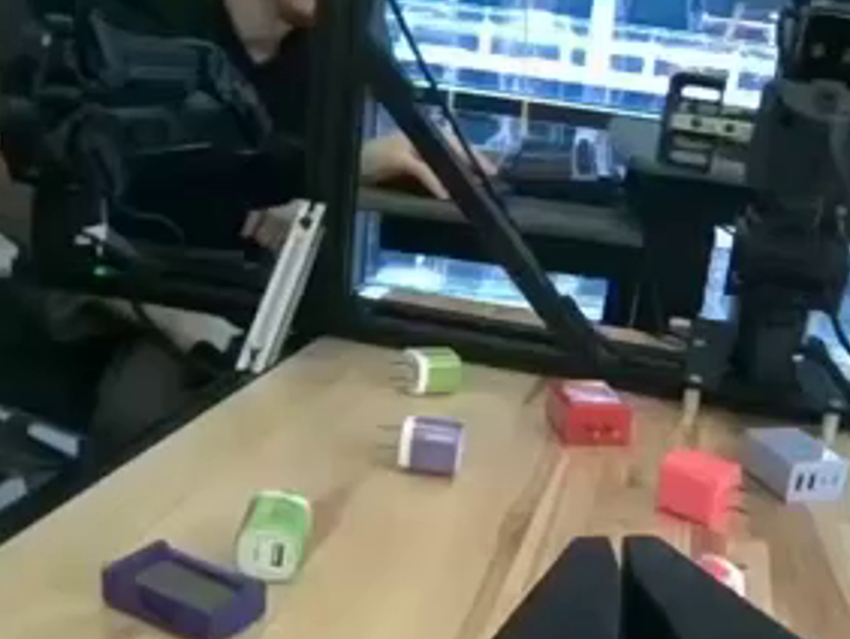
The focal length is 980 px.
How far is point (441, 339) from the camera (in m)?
0.797
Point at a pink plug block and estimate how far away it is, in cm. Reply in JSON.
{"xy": [697, 483], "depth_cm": 56.5}
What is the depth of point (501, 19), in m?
3.617
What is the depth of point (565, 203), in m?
1.190
